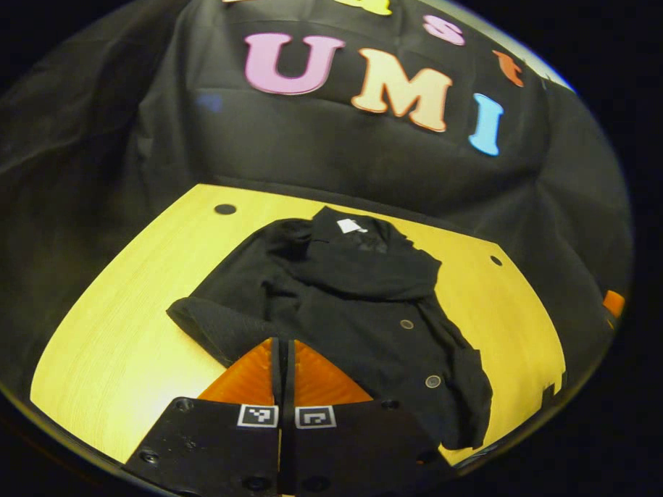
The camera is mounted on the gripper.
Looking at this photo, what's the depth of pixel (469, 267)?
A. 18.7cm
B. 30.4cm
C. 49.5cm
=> C
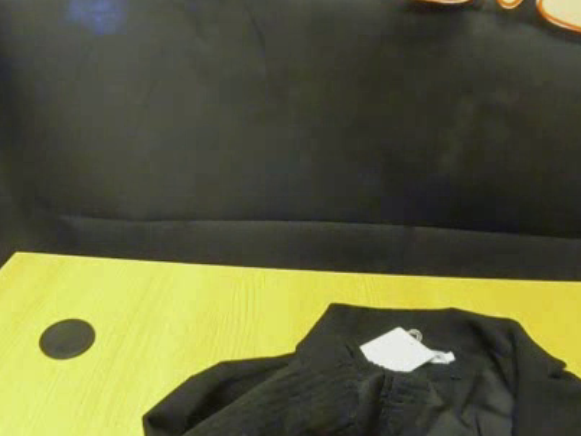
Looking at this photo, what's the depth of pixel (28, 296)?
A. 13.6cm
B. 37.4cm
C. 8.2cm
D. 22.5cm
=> B
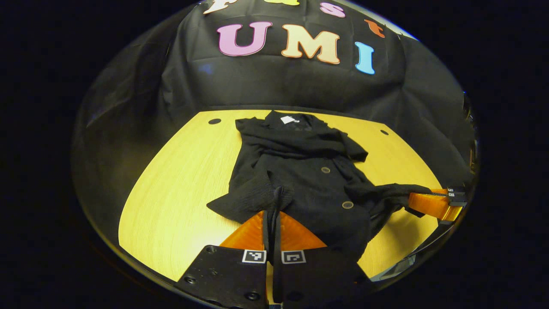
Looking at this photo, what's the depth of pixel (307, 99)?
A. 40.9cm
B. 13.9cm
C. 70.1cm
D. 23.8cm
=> C
